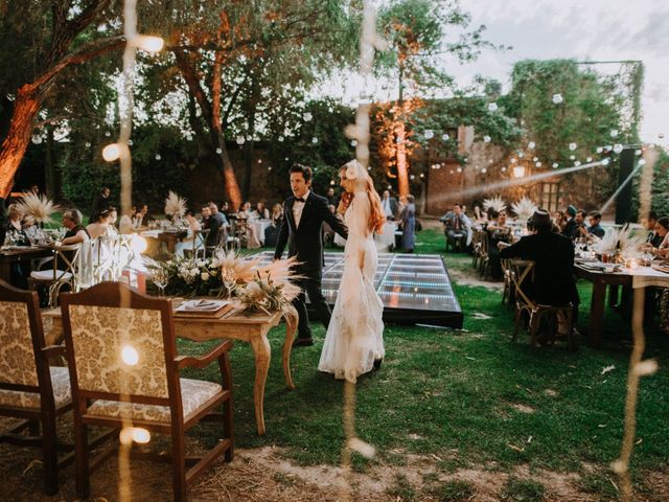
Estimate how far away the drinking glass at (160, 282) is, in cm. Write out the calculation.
Endpoints: (160, 265), (160, 295)
True span ≈ 20.4 cm
Span in pixels = 295 - 265 = 30 px
Focal length ≈ 500 px
Distance from the camera = focal length × true span / span in pixels = 500 × 20.4 / 30 = 340.0 cm
